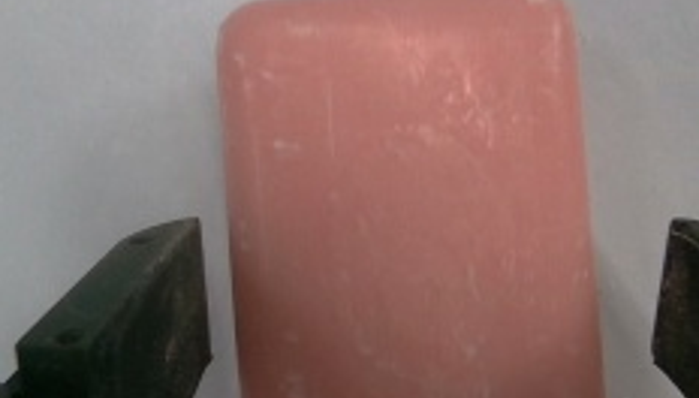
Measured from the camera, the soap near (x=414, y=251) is 3.6 in away.
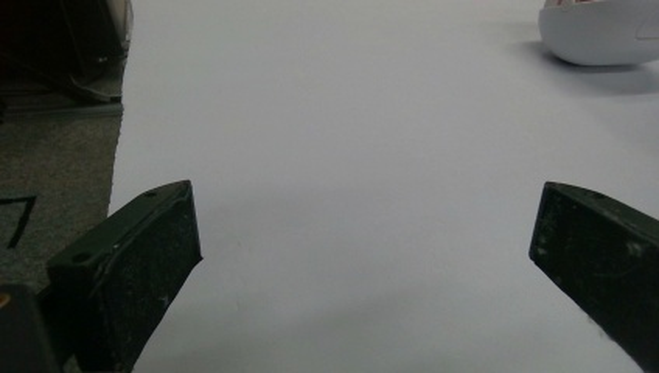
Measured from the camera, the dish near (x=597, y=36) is 10.5 in away.
